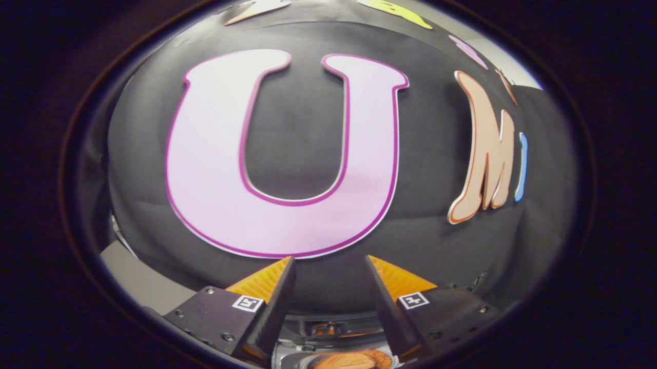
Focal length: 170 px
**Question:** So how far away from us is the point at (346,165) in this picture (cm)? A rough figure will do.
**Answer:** ~17 centimeters

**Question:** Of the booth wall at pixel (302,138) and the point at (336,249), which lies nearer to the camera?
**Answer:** the booth wall at pixel (302,138)

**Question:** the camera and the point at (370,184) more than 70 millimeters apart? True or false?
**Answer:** true

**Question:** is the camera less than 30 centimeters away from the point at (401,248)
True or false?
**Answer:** true

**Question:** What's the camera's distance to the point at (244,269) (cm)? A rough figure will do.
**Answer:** ~16 centimeters

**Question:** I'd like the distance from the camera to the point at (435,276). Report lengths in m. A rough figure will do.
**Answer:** ~0.25 meters

